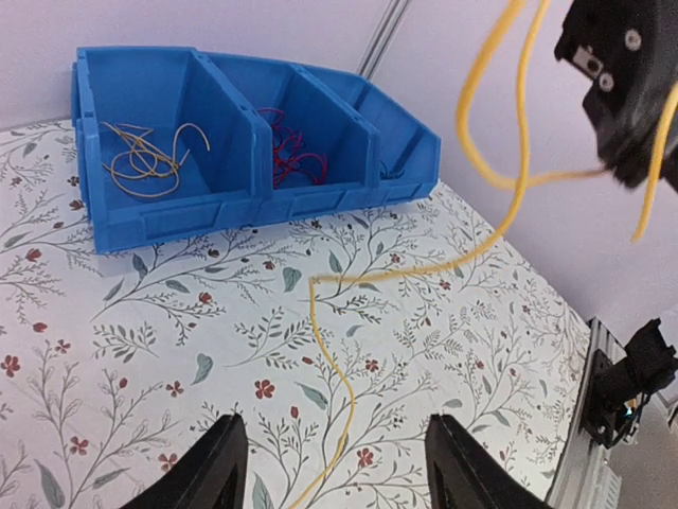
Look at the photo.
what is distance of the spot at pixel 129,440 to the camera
The distance between the camera and the spot at pixel 129,440 comes out to 190 mm.
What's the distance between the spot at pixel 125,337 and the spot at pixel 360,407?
The Euclidean distance from the spot at pixel 125,337 to the spot at pixel 360,407 measures 197 mm.
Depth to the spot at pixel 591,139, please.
From the viewpoint of this photo, the spot at pixel 591,139 is 514 mm away.
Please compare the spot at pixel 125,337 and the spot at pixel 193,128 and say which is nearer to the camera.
Of the spot at pixel 125,337 and the spot at pixel 193,128, nearest the camera position is the spot at pixel 125,337.
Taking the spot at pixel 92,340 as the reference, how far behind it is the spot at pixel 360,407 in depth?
Measured from the camera, the spot at pixel 360,407 sits behind the spot at pixel 92,340 by 59 mm.
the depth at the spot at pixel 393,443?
The spot at pixel 393,443 has a depth from the camera of 268 mm.
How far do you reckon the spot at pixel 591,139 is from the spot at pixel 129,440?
Measured in 3D, the distance from the spot at pixel 591,139 to the spot at pixel 129,440 is 750 mm.
